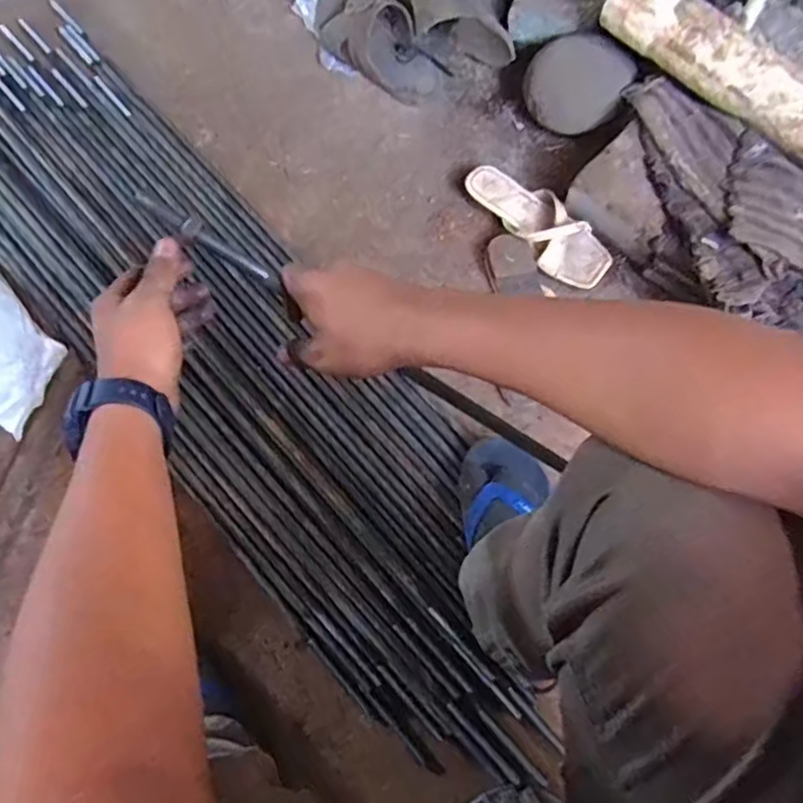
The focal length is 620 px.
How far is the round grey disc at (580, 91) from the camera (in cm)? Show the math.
Opposite edges: (523, 76), (635, 76)
Physical size ≈ 17.1 cm
Apparent size = 635 − 523 = 112 px
Depth = focal length × physical size ÷ apparent size = 620 × 17.1 ÷ 112 = 94.7 cm
